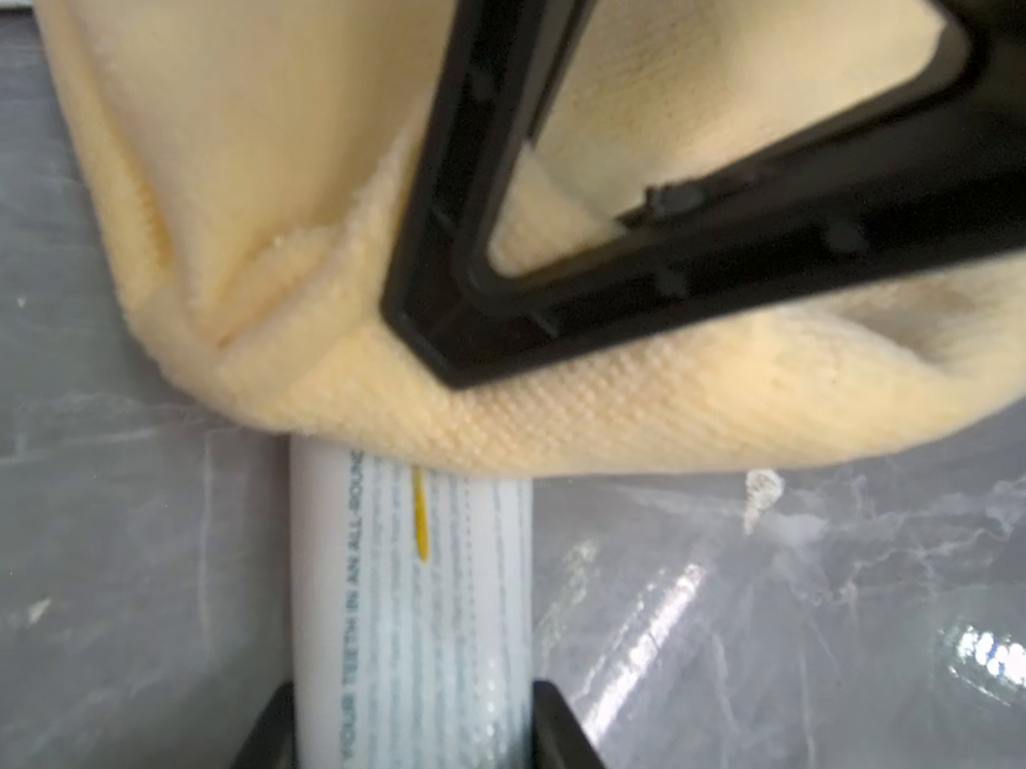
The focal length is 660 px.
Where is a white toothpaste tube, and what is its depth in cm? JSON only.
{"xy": [410, 544], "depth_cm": 9.2}
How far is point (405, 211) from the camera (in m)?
0.079
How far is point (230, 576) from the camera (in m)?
0.103
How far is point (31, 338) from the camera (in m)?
0.109
